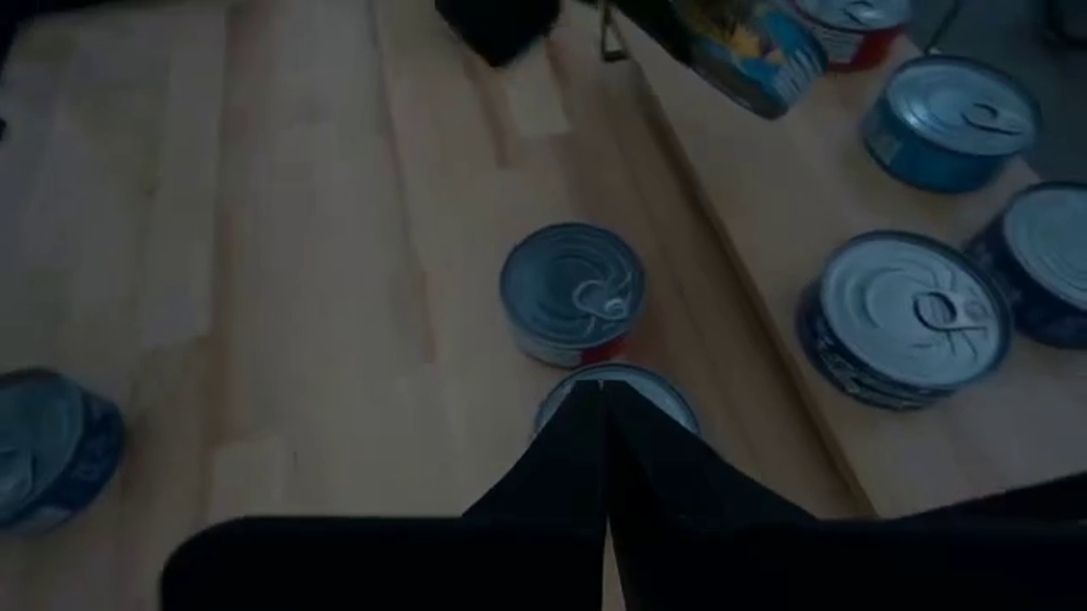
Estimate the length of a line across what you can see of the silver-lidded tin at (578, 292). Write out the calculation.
Physical size ≈ 8.3 cm
Endpoints: (506, 311), (644, 276)
Size in the image = sqrt((644 - 506)^2 + (311 - 276)^2) = 142 px
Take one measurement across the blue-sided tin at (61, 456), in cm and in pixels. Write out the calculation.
Physical size ≈ 7.8 cm
Endpoints: (61, 377), (61, 523)
Size in the image = 523 - 377 = 146 px
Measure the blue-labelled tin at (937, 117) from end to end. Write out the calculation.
Physical size ≈ 7.9 cm
Endpoints: (887, 86), (1008, 161)
Size in the image = sqrt((1008 - 887)^2 + (161 - 86)^2) = 142 px
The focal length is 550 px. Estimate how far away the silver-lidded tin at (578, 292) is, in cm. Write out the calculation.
Depth = focal length * physical size / size in the image = 550 * 8.3 / 142 = 32.1 cm
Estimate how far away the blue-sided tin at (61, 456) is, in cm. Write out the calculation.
Depth = focal length * physical size / size in the image = 550 * 7.8 / 146 = 29.4 cm
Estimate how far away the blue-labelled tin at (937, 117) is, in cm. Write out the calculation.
Depth = focal length * physical size / size in the image = 550 * 7.9 / 142 = 30.6 cm
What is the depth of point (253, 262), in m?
0.38
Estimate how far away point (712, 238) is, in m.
0.37
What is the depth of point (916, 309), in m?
0.26
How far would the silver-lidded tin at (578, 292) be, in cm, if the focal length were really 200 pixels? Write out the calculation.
Depth = focal length * physical size / size in the image = 200 * 8.3 / 142 = 11.7 cm
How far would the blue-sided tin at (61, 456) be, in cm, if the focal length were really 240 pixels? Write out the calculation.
Depth = focal length * physical size / size in the image = 240 * 7.8 / 146 = 12.8 cm
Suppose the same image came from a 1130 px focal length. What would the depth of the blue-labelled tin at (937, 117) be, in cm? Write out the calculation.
Depth = focal length * physical size / size in the image = 1130 * 7.9 / 142 = 62.9 cm
